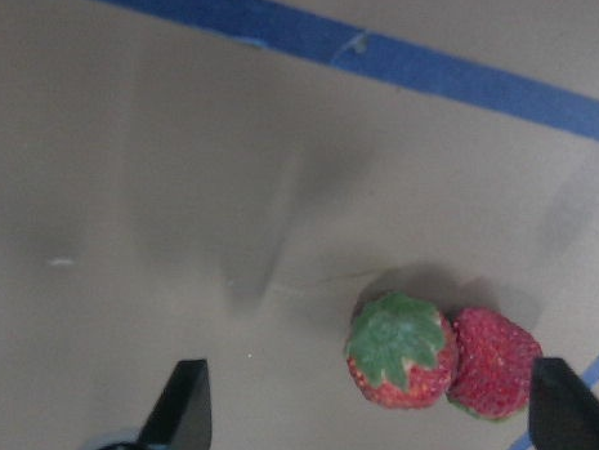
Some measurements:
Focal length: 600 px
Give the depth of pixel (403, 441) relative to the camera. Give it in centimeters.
23.0 cm
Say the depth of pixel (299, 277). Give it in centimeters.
16.6 cm
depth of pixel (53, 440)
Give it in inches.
7.8 in
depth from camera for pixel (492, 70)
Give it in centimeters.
13.3 cm
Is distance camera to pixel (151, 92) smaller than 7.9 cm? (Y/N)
N
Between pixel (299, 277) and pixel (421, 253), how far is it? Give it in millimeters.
35 mm
